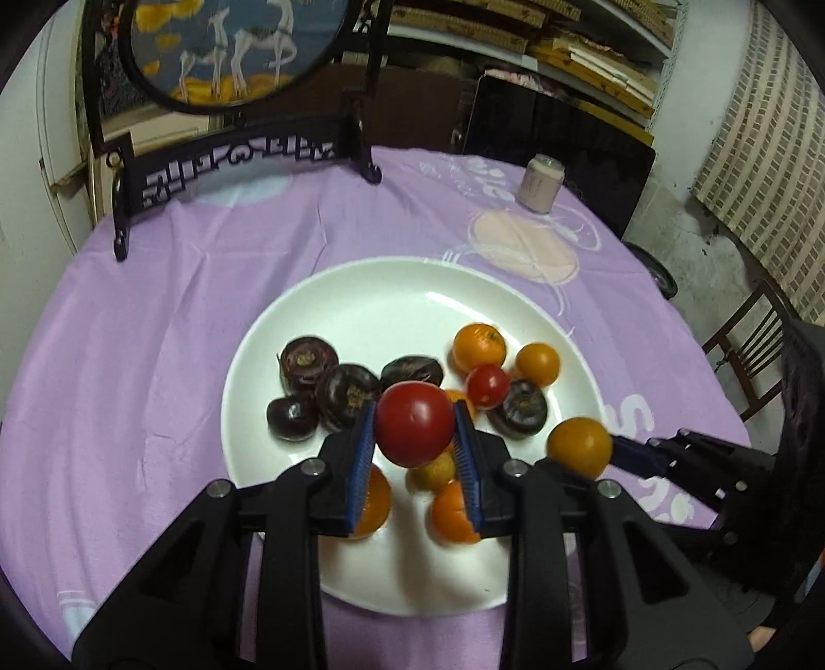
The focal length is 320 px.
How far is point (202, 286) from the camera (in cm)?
24.5
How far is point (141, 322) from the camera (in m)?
0.207
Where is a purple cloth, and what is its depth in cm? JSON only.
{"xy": [155, 361], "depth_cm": 18.5}
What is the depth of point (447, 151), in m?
1.056
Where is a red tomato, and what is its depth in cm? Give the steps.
Pixel: (414, 424)
Endpoints: (374, 424), (455, 424)
Apparent span = 455 − 374 = 81 px
True span ≈ 2.8 cm
Distance = focal length × true span ÷ apparent span = 320 × 2.8 ÷ 81 = 11.1 cm
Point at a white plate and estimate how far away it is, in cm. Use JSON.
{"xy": [361, 289], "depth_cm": 24.8}
